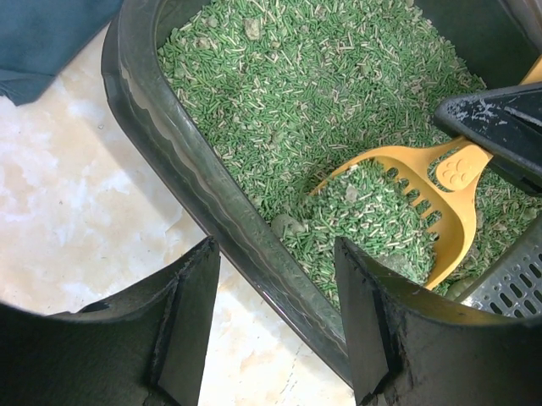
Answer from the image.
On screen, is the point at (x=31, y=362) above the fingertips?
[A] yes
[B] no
B

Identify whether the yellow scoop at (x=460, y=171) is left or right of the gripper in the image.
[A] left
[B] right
B

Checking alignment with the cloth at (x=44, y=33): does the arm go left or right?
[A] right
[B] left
B

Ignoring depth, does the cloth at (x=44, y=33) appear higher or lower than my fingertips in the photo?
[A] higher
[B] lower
A

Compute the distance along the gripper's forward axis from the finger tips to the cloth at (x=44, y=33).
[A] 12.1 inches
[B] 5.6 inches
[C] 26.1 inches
B

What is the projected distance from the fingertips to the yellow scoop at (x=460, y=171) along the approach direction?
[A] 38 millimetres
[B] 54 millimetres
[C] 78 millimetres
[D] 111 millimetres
B

